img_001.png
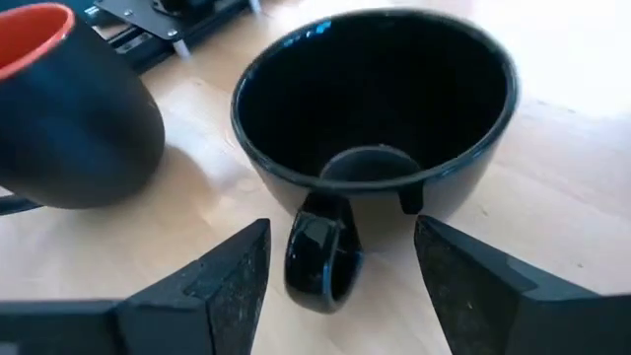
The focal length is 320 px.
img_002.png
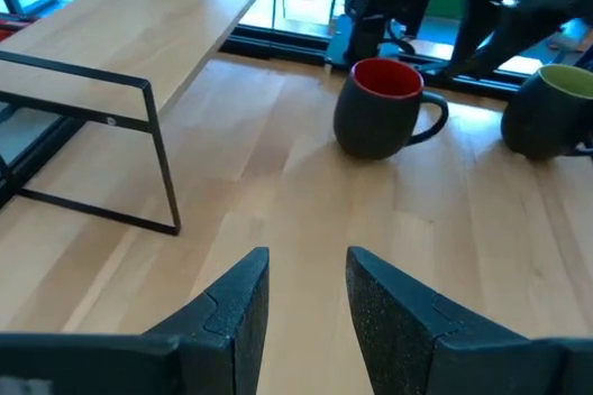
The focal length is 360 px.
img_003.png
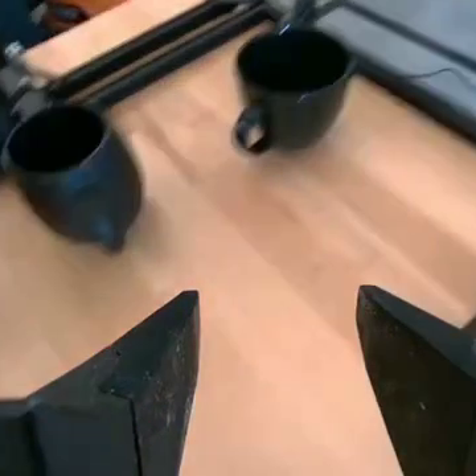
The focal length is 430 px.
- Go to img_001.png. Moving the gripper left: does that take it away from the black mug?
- no
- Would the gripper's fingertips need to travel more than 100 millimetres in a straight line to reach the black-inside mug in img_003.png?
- yes
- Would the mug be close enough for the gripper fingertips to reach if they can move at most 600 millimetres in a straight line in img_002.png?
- yes
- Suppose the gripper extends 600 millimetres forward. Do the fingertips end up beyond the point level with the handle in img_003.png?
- yes
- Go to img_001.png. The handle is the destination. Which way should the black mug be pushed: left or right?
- right
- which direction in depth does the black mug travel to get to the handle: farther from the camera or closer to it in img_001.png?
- closer
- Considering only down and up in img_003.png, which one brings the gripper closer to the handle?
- up
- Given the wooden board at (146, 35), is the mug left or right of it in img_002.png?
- right
